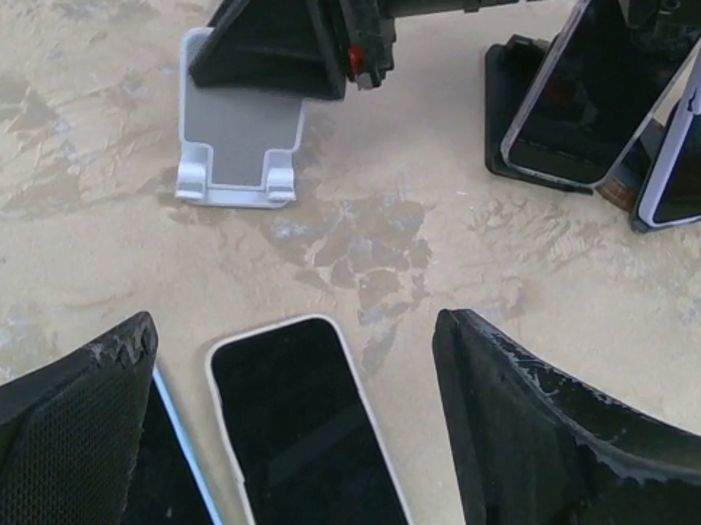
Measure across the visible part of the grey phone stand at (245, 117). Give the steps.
True size ≈ 6.4 cm
Opposite edges: (179, 116), (302, 119)
Apparent size = √((302 - 179)² + (119 - 116)²) = 123 px
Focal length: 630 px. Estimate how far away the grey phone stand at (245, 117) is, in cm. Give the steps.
Distance from the camera = focal length · true size / apparent size = 630 · 6.4 / 123 = 32.8 cm
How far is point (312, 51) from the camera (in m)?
0.272
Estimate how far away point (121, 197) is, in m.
0.355
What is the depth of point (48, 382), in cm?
9.9
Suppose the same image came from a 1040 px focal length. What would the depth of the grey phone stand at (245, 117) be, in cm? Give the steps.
Distance from the camera = focal length · true size / apparent size = 1040 · 6.4 / 123 = 54.1 cm
